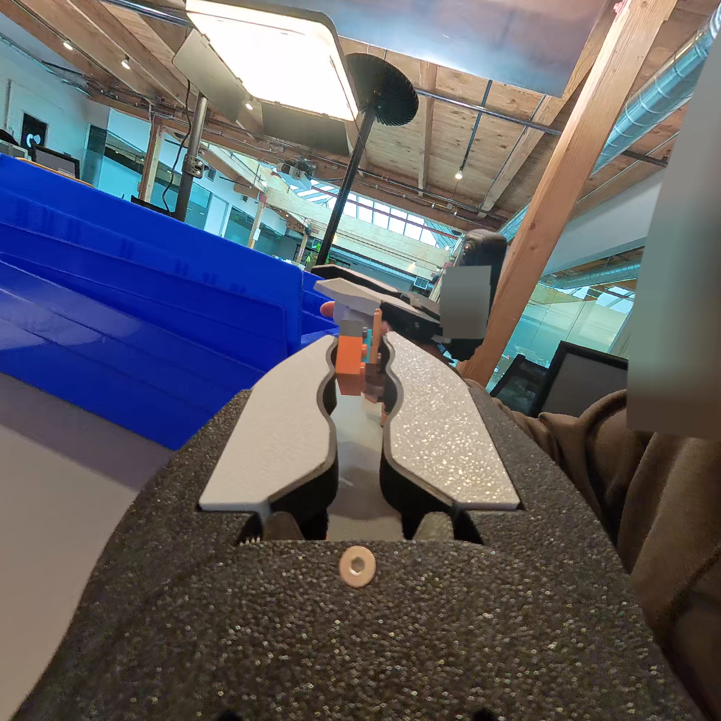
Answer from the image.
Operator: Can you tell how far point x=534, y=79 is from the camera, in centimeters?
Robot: Looks like 163.1 cm.
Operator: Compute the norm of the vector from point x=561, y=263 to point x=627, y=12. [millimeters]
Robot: Approximately 3393 mm.
